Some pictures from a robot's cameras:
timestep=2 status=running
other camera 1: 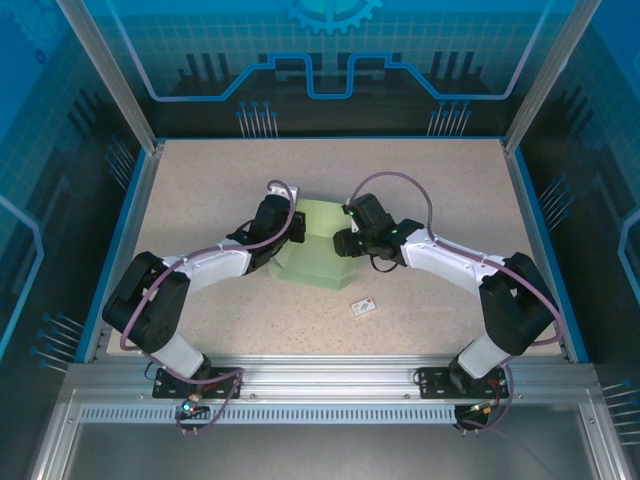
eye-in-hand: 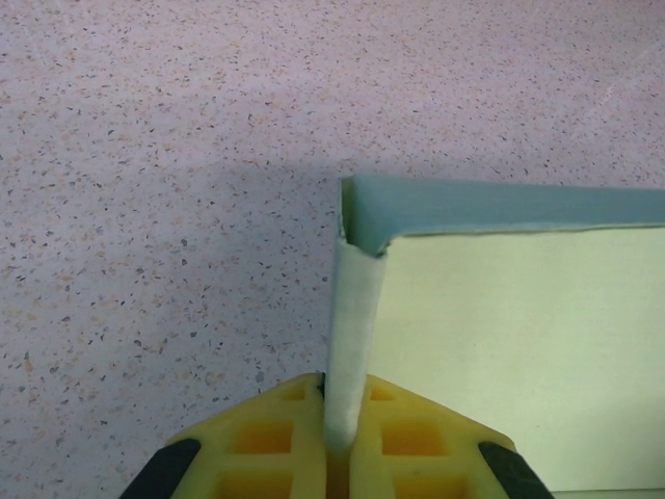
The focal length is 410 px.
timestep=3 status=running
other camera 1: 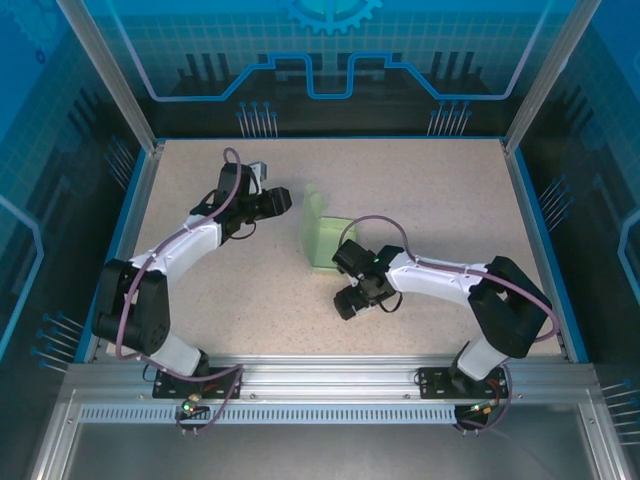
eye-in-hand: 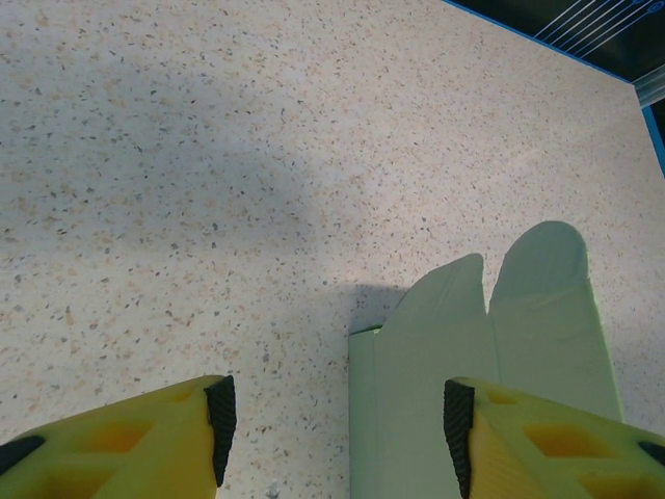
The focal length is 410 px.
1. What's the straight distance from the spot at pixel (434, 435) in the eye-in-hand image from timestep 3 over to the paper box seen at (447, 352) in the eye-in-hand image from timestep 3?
Close to 3.5 cm.
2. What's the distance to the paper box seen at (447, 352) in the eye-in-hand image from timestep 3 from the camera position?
15.5 cm.
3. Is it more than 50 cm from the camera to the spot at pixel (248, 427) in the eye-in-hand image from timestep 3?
No
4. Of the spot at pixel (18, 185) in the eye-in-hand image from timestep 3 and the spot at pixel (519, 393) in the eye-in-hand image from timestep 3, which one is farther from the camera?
The spot at pixel (18, 185) in the eye-in-hand image from timestep 3, by depth.
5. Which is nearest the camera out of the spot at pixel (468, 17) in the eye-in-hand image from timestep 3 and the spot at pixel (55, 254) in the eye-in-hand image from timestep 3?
Looks like the spot at pixel (55, 254) in the eye-in-hand image from timestep 3.
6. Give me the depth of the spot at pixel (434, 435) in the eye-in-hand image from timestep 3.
I'd say 15.9 cm.
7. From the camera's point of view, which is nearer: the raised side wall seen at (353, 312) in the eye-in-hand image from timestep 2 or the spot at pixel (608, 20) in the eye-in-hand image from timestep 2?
The nearer one is the raised side wall seen at (353, 312) in the eye-in-hand image from timestep 2.
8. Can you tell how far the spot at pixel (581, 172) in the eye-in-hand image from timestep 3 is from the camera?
Approximately 48.1 cm.
